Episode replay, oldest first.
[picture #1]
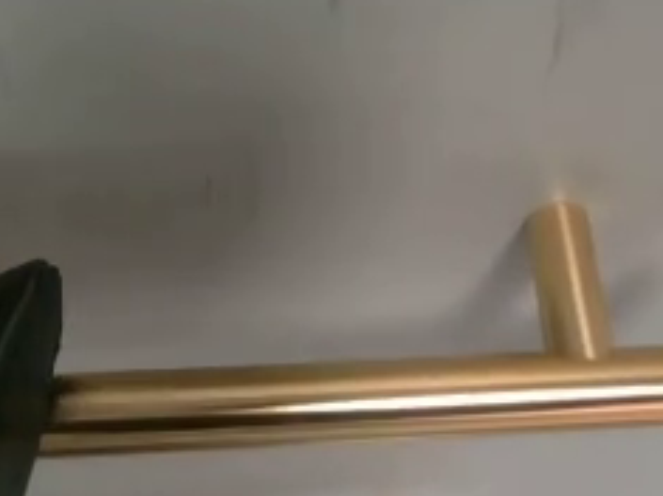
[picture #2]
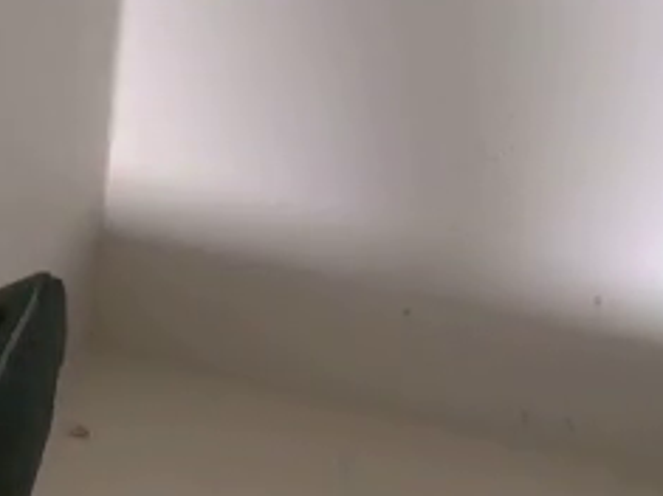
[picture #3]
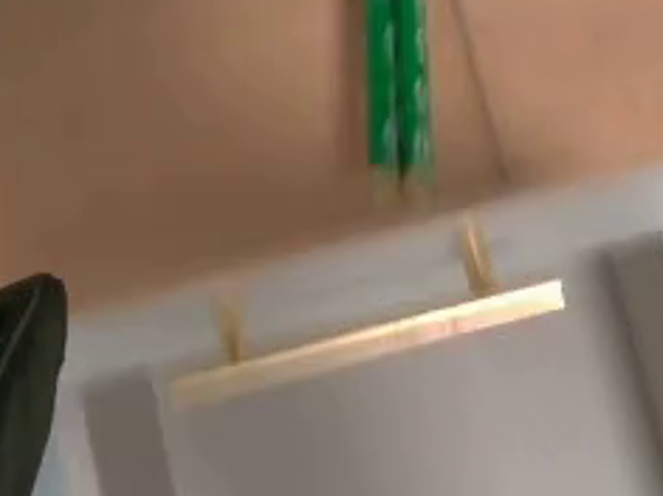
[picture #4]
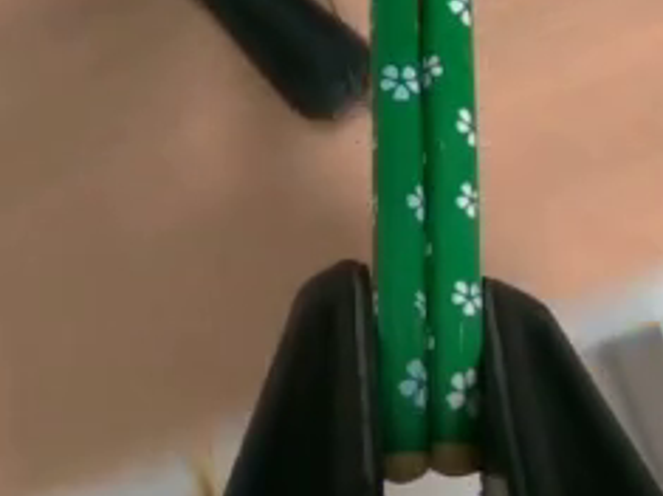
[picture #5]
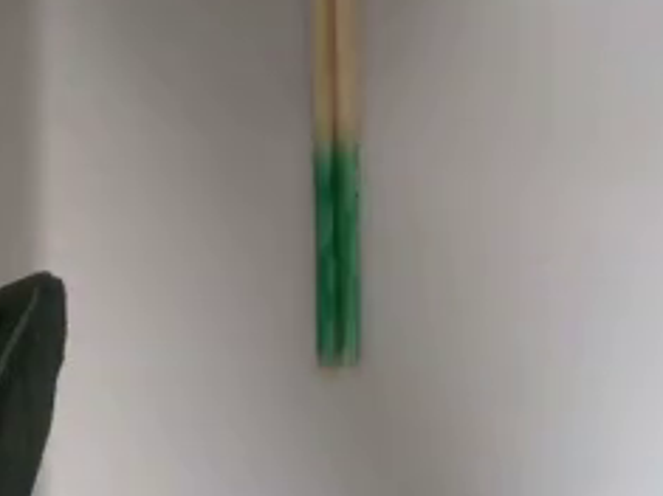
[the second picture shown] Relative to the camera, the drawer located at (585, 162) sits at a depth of three hundred forty-nine millimetres.
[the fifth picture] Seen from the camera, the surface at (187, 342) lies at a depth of three hundred twelve millimetres.
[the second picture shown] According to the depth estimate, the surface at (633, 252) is three hundred fifty-four millimetres from the camera.
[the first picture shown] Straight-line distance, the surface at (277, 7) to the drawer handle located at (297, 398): fifty-seven millimetres.
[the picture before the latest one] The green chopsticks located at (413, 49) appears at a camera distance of one hundred thirty-five millimetres.
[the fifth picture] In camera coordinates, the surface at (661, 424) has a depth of two hundred ninety-six millimetres.
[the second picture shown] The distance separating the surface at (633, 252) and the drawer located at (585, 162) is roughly forty millimetres.
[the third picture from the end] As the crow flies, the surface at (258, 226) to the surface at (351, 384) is four hundred eight millimetres.
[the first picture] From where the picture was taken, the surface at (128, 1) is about one hundred thirty-three millimetres away.
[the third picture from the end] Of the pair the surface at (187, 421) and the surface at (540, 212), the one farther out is the surface at (187, 421).
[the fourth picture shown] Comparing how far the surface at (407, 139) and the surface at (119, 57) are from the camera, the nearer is the surface at (407, 139).
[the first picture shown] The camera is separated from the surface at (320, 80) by one hundred forty-nine millimetres.
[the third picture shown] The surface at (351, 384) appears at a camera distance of six hundred eleven millimetres.
